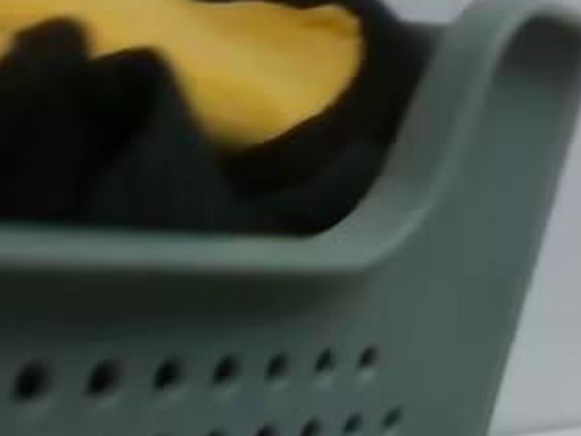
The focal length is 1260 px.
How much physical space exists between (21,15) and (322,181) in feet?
0.192

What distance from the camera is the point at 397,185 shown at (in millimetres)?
165

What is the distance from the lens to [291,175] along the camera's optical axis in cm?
21.6

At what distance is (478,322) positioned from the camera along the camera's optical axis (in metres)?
0.198

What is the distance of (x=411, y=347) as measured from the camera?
18.5cm

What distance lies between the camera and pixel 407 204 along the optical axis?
163mm

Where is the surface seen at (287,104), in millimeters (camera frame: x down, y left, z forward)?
(-21, 1, 233)

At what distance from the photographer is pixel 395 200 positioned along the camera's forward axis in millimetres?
164

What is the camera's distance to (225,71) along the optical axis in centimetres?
23.3

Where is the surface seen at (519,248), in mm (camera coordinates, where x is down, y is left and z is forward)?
(5, -35, 201)

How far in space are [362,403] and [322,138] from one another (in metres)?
0.060

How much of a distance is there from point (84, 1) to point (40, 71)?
0.334 feet

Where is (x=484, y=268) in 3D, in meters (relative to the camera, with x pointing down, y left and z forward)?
(0.008, -0.029, 0.193)

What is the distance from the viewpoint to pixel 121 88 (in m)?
0.145

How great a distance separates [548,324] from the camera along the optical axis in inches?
28.79

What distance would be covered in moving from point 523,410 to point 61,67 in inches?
24.84

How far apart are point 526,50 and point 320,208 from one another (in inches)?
1.57
